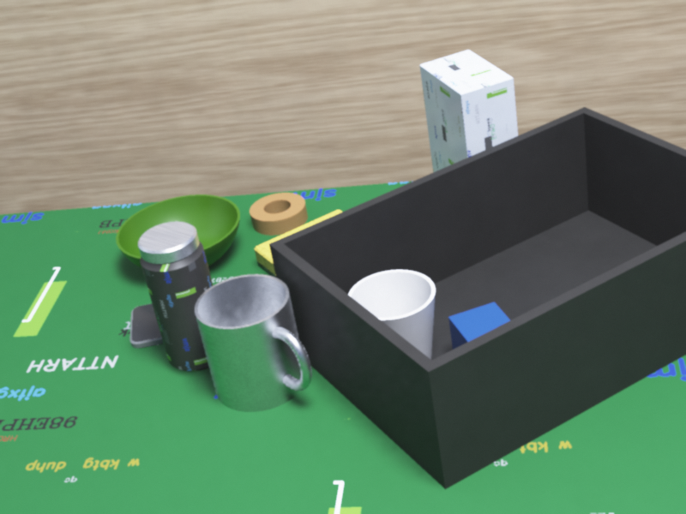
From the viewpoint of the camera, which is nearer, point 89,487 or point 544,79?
point 89,487

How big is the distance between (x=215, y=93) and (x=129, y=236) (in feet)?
1.58

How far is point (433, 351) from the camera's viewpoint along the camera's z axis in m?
1.10

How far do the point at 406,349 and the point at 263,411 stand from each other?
0.21 metres

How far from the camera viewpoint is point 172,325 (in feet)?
3.63

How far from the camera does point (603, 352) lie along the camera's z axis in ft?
3.23

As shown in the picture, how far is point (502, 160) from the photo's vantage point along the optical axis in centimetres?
118.4

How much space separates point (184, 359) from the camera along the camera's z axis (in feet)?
3.69

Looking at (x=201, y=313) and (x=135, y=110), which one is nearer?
(x=201, y=313)

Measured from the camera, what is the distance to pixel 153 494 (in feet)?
3.27

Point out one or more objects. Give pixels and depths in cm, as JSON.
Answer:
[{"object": "mug", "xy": [255, 349], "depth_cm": 103.6}]

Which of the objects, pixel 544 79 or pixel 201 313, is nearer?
pixel 201 313

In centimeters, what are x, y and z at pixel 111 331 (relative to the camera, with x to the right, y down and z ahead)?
(-24.0, 7.8, 122.2)

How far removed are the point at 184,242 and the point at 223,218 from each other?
0.27m

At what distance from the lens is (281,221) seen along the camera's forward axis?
1.33 meters

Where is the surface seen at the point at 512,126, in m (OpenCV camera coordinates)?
(0.177, -0.137, 1.230)

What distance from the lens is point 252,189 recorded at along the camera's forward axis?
183.0 cm

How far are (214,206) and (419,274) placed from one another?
35.4cm
